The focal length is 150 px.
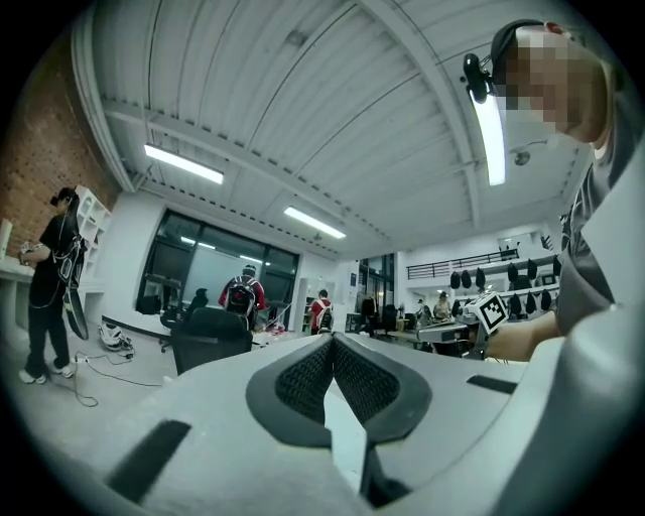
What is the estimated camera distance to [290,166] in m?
1.882

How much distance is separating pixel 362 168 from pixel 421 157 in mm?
759

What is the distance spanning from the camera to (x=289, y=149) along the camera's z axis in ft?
5.314

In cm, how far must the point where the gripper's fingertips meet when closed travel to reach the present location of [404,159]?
213.3

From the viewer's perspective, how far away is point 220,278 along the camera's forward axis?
10.112 feet

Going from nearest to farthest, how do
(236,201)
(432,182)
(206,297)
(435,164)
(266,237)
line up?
(435,164)
(432,182)
(206,297)
(236,201)
(266,237)

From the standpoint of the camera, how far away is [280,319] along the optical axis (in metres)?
3.776

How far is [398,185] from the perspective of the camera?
199.4cm

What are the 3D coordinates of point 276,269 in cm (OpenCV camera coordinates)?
(-140.9, 30.1, 406.7)

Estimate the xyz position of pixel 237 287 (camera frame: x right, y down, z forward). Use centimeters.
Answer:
(-109.1, 35.1, 166.6)

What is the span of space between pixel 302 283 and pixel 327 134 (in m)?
3.222

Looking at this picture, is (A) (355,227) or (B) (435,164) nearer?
(B) (435,164)

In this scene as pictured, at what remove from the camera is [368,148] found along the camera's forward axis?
150.9cm

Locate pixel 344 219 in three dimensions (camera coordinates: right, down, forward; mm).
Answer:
(290, -706, 2662)

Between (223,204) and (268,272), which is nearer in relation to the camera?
(223,204)

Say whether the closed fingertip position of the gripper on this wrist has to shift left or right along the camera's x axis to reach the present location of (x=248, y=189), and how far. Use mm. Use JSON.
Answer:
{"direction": "left", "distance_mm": 1413}

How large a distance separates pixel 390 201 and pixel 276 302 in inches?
140.44

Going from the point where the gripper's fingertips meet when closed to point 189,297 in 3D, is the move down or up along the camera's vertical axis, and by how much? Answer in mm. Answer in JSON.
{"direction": "down", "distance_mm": 784}

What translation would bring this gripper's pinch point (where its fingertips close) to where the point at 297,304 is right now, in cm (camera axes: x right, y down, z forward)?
(-77.3, 112.5, 364.0)

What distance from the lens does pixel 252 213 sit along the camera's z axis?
3.130 metres

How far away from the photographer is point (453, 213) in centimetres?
228.3

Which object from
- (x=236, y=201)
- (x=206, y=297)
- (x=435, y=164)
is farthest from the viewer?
(x=236, y=201)

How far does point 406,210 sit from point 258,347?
4001 mm

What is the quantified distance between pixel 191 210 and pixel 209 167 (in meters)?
1.894

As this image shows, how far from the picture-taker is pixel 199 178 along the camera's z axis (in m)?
2.052

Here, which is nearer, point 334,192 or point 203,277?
point 334,192

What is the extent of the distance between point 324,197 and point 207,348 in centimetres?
236.9
